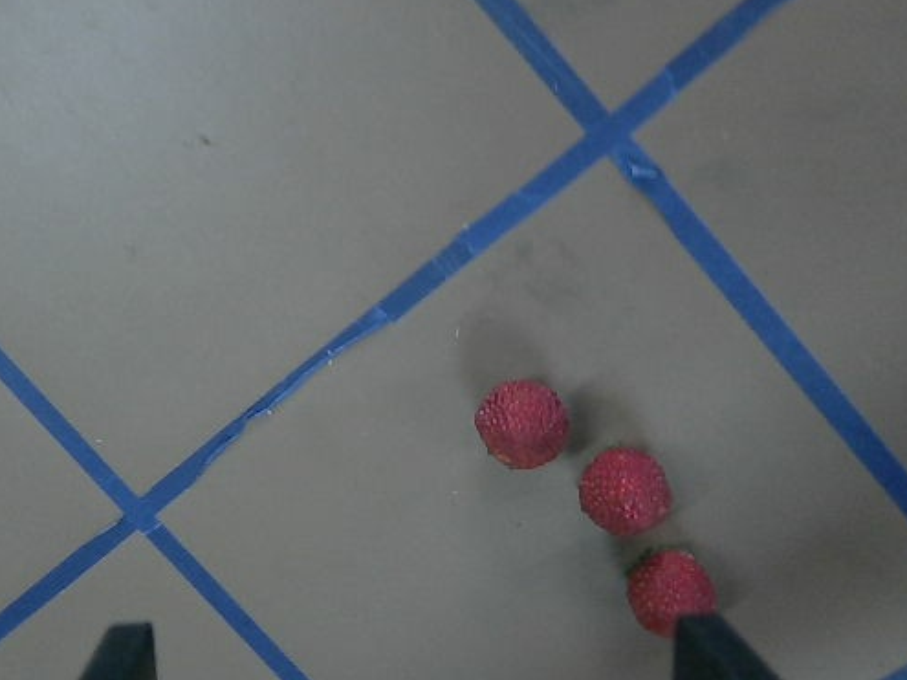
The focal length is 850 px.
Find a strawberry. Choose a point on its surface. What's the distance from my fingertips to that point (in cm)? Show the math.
Where the fingertips would meet: at (409, 639), depth ≈ 16.0 cm
Strawberry: at (523, 426), depth ≈ 29.1 cm
Ahead = object depth - fingertip depth = 29.1 - 16.0 = 13.1 cm
Right of the fingertips ≈ 4.9 cm
Down from the fingertips ≈ -2.6 cm
Distance = sqrt(ahead^2 + right^2 + down^2) = sqrt(13.1^2 + 4.9^2 + (-2.6)^2) = 14.2 cm
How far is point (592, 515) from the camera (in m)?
0.305
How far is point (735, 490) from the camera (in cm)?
31.8
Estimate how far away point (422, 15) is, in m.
0.293
